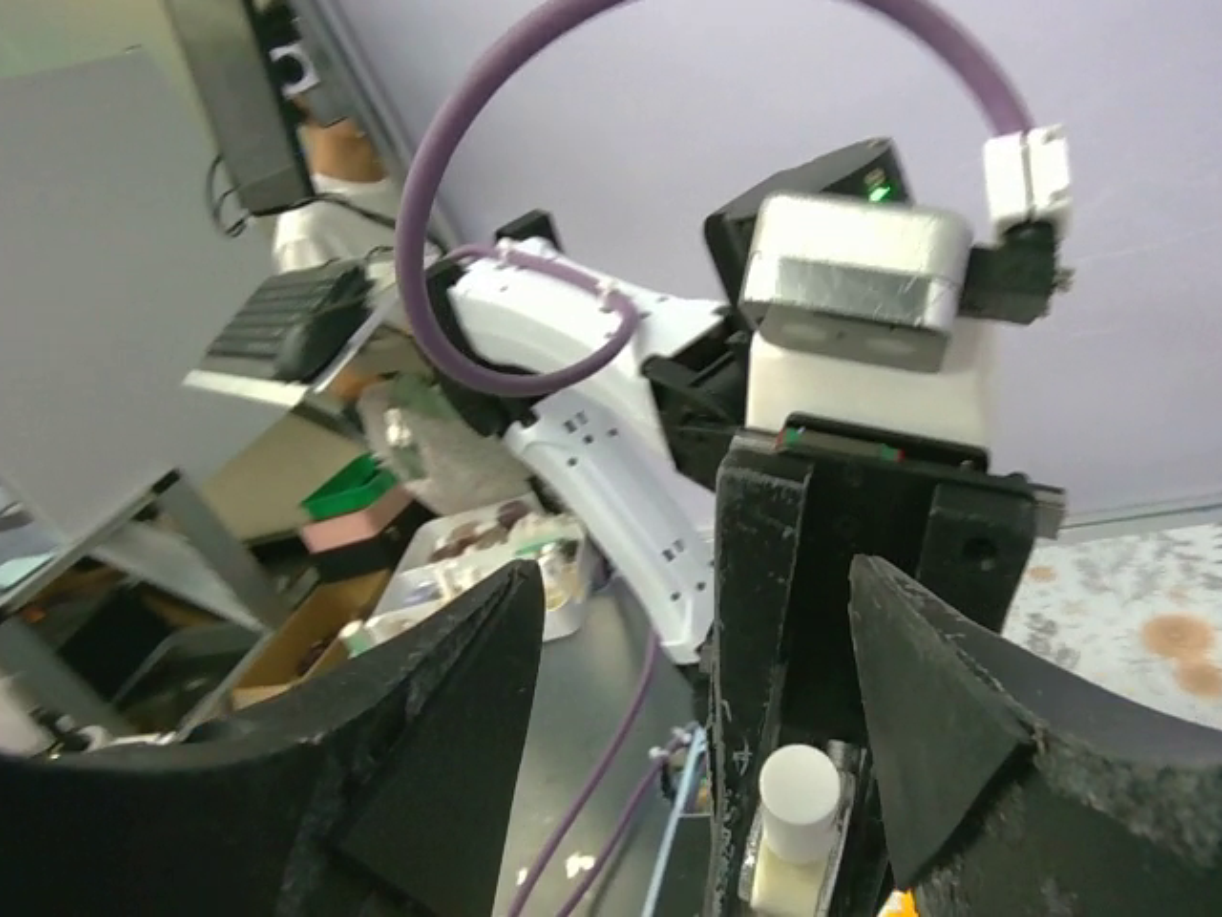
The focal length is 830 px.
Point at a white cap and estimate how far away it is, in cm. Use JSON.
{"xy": [800, 782], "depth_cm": 16.7}
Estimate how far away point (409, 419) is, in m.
1.055
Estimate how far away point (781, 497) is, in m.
0.188
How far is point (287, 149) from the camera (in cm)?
59.9
